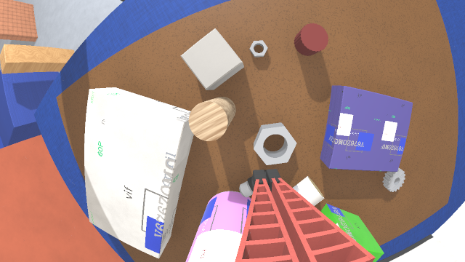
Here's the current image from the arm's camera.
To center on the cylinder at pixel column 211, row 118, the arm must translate left.
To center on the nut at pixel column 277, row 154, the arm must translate right.
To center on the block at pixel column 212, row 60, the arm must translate left.
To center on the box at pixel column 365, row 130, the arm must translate right.
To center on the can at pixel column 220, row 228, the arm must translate left.
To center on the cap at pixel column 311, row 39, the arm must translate right.
